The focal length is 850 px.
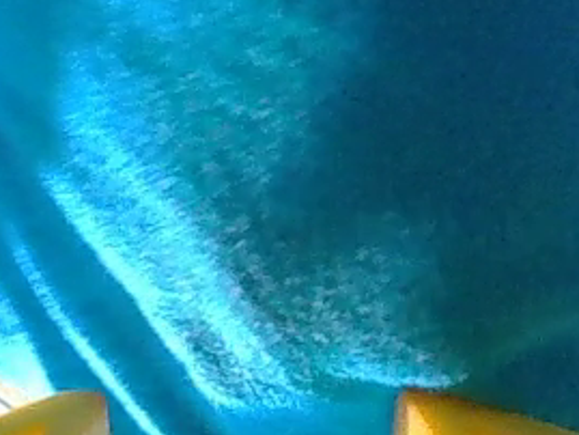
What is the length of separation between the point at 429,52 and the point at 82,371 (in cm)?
8.7

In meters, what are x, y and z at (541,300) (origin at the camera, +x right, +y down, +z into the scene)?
(0.026, 0.008, 0.091)

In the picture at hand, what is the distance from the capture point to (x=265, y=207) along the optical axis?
90mm

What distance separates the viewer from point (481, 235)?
87mm

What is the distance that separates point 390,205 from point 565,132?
18mm

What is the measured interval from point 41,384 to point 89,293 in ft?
0.111

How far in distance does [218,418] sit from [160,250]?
0.091ft

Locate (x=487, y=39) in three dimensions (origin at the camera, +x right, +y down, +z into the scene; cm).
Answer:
(1.8, -1.6, 7.7)

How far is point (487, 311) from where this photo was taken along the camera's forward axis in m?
0.091

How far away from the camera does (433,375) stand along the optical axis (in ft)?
0.312

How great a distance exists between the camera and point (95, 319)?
0.129 metres

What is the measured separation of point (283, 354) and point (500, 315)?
0.025 meters

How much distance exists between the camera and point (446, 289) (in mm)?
89

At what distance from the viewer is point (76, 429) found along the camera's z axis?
0.267 ft

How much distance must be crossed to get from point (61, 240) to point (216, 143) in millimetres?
47

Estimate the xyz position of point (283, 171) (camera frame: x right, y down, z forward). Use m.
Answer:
(-0.001, -0.005, 0.087)

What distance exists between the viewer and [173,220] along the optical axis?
0.099m

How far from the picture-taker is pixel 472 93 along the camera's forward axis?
3.12 inches
